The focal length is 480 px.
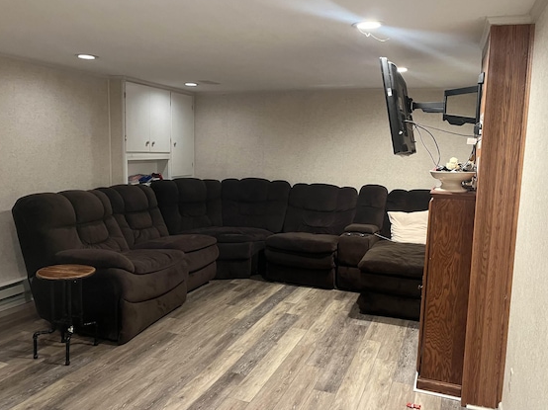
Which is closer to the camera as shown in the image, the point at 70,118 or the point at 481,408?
the point at 481,408

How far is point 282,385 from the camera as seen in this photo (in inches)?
113

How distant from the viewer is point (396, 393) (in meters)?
2.82

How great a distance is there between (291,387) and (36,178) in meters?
2.97

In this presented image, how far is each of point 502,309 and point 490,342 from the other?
0.19m

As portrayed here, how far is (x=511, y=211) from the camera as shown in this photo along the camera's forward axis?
2.50 m

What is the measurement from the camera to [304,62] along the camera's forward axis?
4.00 metres

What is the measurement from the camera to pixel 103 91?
16.3 ft

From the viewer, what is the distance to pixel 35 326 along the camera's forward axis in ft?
11.9

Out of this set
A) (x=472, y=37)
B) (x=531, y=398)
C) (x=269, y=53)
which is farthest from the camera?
(x=269, y=53)

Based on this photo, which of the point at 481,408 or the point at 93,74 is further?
the point at 93,74

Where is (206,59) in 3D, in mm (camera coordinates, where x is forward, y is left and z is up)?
(3908, 557, 1191)

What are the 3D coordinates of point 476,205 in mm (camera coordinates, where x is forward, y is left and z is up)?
(2574, -1082, -1)

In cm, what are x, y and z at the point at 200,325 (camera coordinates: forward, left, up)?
(378, 59, -97)

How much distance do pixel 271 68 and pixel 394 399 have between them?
292cm

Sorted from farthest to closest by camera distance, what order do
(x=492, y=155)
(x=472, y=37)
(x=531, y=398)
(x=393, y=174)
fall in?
(x=393, y=174)
(x=472, y=37)
(x=492, y=155)
(x=531, y=398)

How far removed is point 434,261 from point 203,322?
1947mm

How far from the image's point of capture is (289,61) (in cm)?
396

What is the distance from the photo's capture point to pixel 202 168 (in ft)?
21.6

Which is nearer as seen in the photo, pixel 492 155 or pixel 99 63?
pixel 492 155

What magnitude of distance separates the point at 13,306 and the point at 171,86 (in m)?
3.03

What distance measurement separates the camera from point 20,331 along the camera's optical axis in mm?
3532

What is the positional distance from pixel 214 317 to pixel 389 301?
1.48 m
